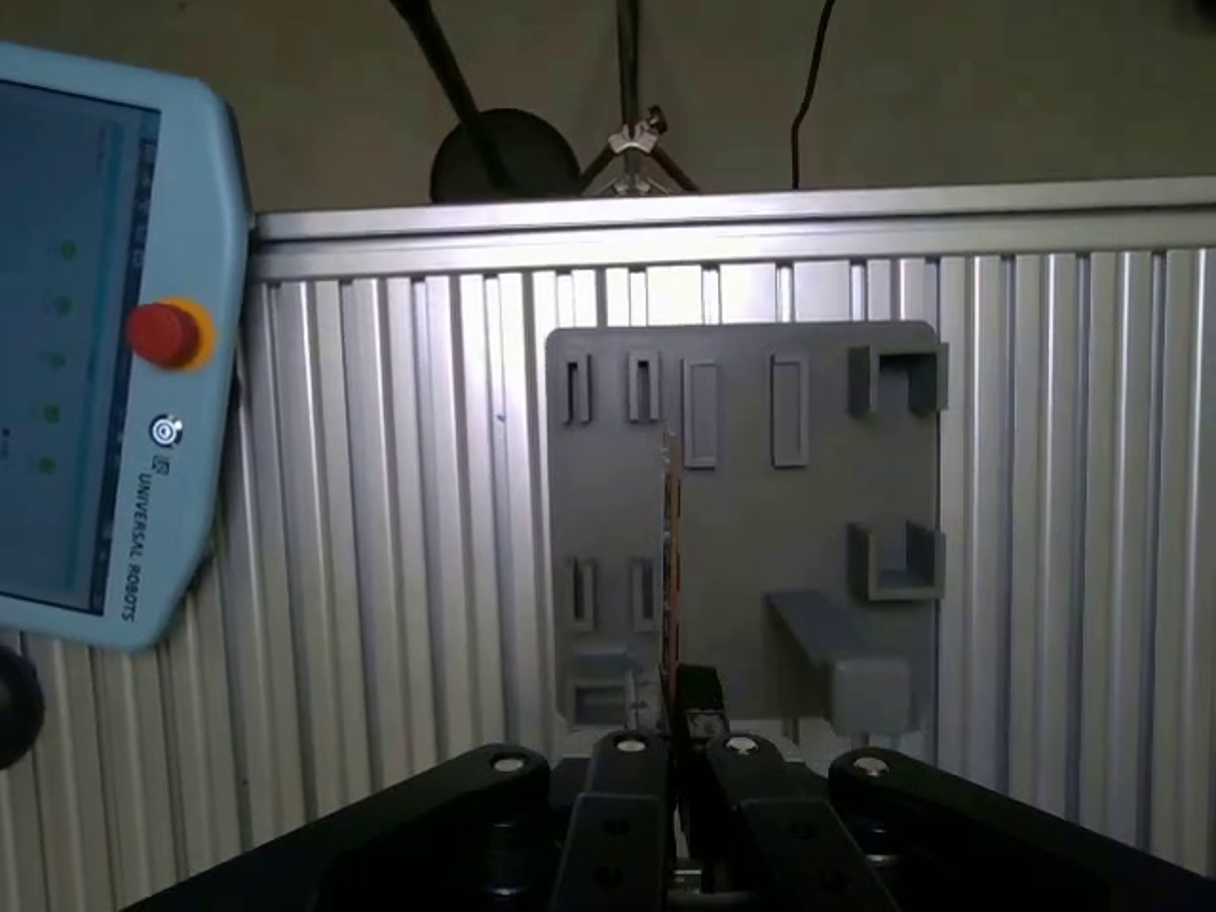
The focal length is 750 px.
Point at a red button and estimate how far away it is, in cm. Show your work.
Position in the image: (162, 331)
Edges: (163, 303), (163, 367)
Size in the image = 367 - 303 = 64 px
Physical size: about 3.0 cm
Depth = focal length * physical size / size in the image = 750 * 3.0 / 64 = 35.2 cm
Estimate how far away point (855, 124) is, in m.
1.24
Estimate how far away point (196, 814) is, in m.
0.44
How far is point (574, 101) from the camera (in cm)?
123.8
